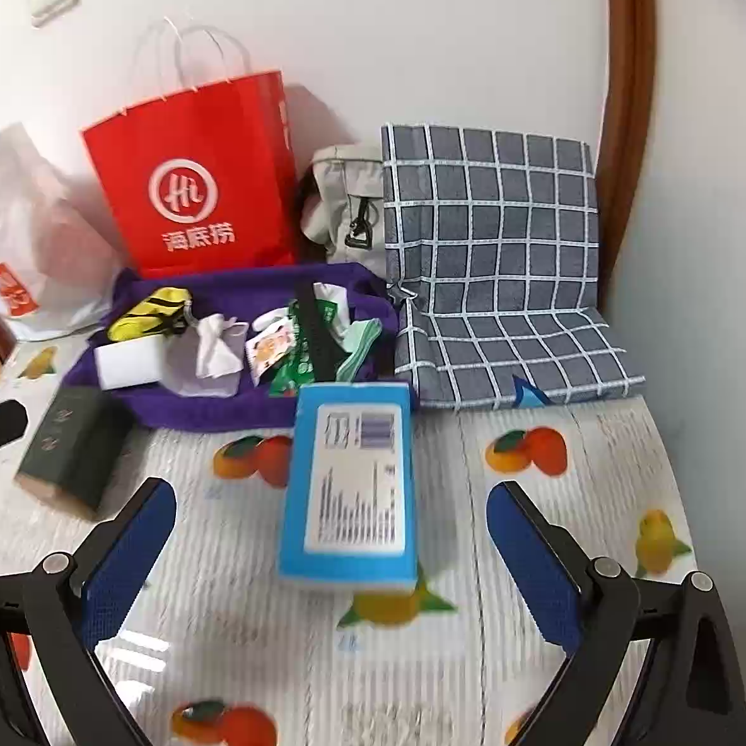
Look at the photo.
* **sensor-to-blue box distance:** 0.26 meters
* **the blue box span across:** 0.09 meters
